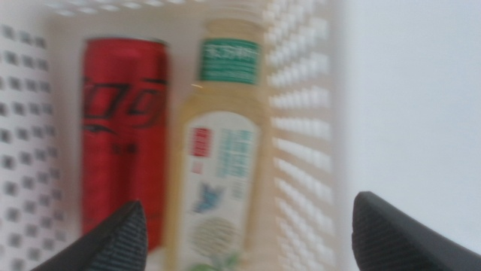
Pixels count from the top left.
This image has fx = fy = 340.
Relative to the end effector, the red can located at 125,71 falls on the left.
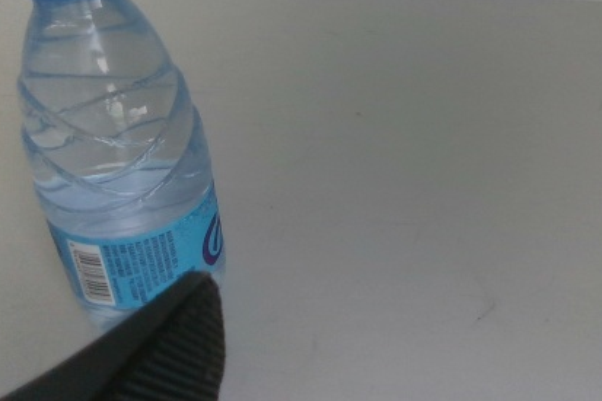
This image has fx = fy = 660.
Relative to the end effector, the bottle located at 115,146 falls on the left.
